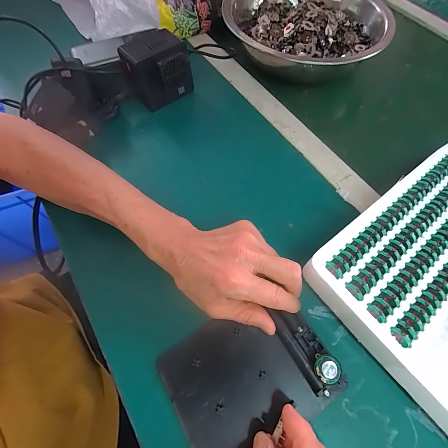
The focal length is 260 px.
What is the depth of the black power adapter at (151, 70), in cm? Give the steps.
Opposite edges: (140, 32), (168, 105)
Real size ~ 10.6 cm
Size in pixels = sqrt((168 - 140)**2 + (105 - 32)**2) = 78 px
Distance = focal length * real size / size in pixels = 260 * 10.6 / 78 = 35.3 cm
